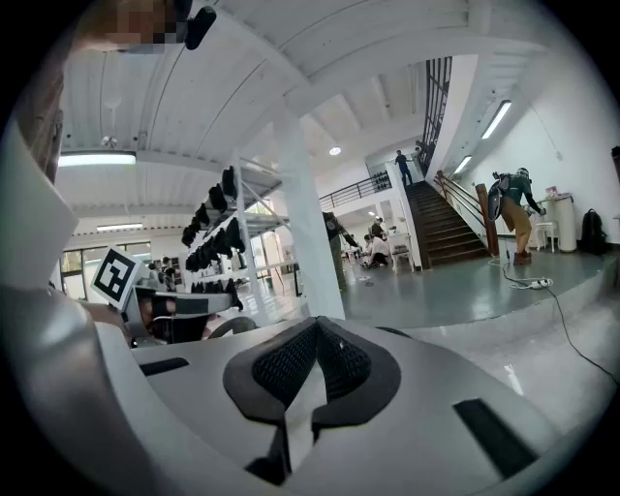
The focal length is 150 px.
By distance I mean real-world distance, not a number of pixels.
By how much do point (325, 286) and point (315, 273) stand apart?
0.135 metres

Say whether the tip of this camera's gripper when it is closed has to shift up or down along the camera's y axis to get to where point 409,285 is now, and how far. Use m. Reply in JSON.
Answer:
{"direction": "down", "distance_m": 0.485}

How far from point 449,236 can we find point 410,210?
3.971 ft

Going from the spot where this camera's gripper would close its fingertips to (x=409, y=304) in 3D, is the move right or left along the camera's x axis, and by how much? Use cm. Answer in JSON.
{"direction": "right", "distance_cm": 95.5}

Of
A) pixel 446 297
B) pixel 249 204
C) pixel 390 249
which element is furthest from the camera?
pixel 390 249

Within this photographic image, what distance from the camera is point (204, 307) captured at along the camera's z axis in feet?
0.474

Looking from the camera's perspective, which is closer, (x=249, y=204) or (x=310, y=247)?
(x=310, y=247)

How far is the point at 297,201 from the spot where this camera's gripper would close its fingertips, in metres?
1.164

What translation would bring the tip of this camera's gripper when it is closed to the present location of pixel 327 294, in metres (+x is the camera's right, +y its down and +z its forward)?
(0.097, 0.332, 1.052)

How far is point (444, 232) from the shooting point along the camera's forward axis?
8.619ft

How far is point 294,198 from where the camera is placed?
1196 millimetres

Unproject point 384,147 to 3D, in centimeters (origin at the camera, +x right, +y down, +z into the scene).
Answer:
(310.0, -459.2, 564.6)

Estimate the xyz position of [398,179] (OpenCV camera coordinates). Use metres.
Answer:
(1.508, -1.244, 2.358)

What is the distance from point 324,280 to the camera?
1.146 meters

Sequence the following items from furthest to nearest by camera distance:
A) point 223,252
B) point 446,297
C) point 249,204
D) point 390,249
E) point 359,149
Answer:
point 359,149 > point 390,249 > point 249,204 > point 446,297 > point 223,252

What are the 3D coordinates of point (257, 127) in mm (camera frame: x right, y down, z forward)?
(-749, -1500, 1454)

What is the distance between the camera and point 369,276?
2922 mm

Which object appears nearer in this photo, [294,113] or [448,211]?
[294,113]

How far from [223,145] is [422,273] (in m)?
3.702

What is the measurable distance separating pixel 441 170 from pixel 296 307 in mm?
5106

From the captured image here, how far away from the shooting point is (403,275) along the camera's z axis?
92.25 inches

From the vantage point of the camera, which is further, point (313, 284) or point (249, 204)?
point (249, 204)

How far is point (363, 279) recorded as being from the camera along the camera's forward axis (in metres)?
2.790

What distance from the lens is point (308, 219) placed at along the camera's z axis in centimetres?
114.1

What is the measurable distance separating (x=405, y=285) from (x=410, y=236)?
1.000m

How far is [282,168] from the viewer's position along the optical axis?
4.059 ft

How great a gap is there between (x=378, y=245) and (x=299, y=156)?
3145mm
